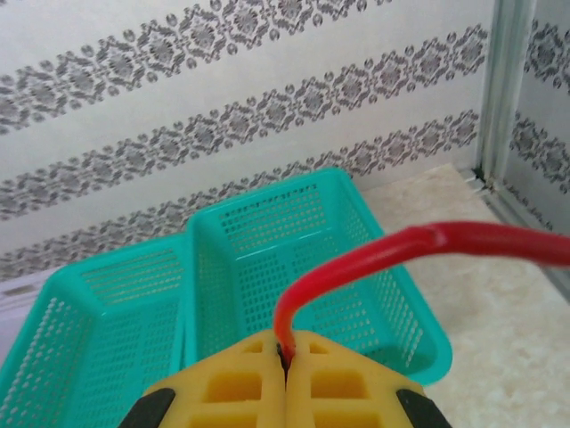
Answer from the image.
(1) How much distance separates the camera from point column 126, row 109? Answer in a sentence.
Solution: The z-distance from the camera to point column 126, row 109 is 0.507 m.
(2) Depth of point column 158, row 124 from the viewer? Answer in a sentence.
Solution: By my estimate, point column 158, row 124 is 0.528 m from the camera.
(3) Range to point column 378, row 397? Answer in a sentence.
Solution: Point column 378, row 397 appears at a camera distance of 0.061 m.
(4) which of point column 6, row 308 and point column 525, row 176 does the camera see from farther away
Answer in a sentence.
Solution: Between point column 525, row 176 and point column 6, row 308, the one that lies farther from the camera is point column 6, row 308.
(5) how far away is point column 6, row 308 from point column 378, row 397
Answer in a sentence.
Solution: From point column 378, row 397 to point column 6, row 308 it is 0.829 m.
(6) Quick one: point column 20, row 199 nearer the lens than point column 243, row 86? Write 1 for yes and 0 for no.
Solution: 0
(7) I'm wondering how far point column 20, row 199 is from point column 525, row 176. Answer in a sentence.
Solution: The actual distance between point column 525, row 176 and point column 20, row 199 is close to 0.835 m.
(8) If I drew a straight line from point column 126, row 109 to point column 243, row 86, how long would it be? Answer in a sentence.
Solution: The straight-line distance between point column 126, row 109 and point column 243, row 86 is 0.173 m.
